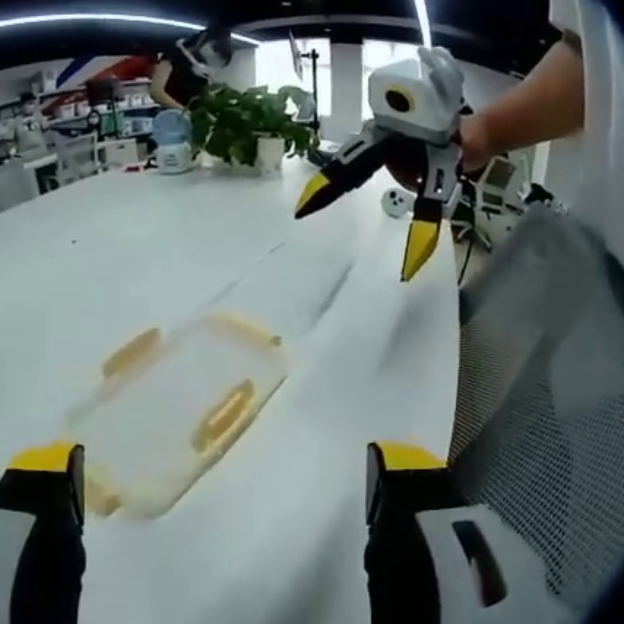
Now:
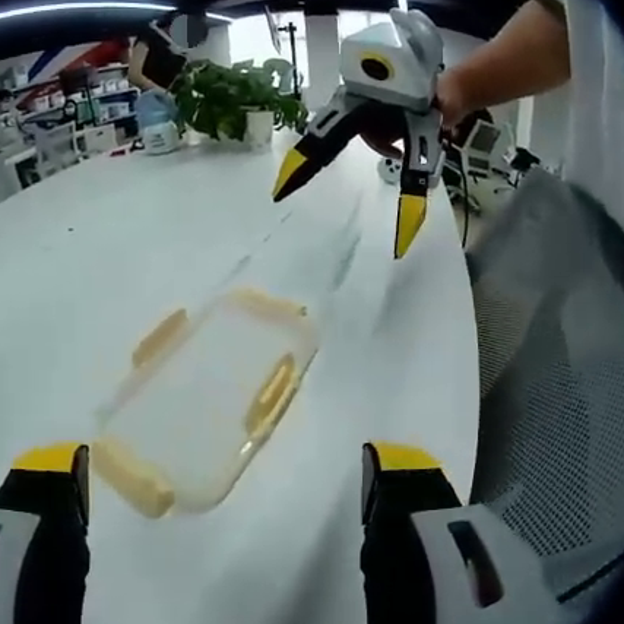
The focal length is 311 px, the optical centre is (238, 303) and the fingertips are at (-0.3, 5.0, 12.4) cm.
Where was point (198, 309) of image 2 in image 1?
[179, 327]
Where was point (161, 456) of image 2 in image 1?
[113, 462]
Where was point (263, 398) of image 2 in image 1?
[212, 421]
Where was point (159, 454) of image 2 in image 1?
[115, 460]
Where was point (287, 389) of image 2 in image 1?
[242, 415]
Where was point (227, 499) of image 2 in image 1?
[174, 508]
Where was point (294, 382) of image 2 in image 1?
[252, 408]
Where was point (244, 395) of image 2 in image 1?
[203, 415]
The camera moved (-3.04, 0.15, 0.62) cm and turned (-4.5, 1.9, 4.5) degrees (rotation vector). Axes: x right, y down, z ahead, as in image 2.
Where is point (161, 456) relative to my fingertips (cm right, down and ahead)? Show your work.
In image 1: (113, 462)
Lens distortion: too large to triangulate
Depth by eye ≈ 18.1 cm
Right of the camera ≈ -5.1 cm
Down from the camera ≈ 10.0 cm
Offset = (right, down, depth) − fingertips = (-5.1, 10.0, 18.1) − (-0.3, 5.0, 12.4) = (-4.8, 5.0, 5.7) cm
Is that point where the fingertips would close? no
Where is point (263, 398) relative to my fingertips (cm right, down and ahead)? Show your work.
In image 1: (212, 421)
Lens distortion: small
Without the rotation = (212, 421) rotated by (4.5, -1.9, -4.5) degrees = (211, 396)
Shift in x = 211 − 263 = -52 px
Pixels from centre = 211 − 238 = -27 px
Depth = (focal length × move right − pixels from centre × move ahead) / shift = (311 × (-3.04) − (-27) × 0.62) / (-52) = (-945.44 − (-16.74)) / (-52) = -928.7 / (-52) = 17.9 cm
Right of the camera ≈ 1.5 cm
Down from the camera ≈ 5.6 cm
Offset = (right, down, depth) − fingertips = (1.5, 5.6, 17.9) − (-0.3, 5.0, 12.4) = (1.8, 0.6, 5.5) cm
Is that point where the fingertips would close? no
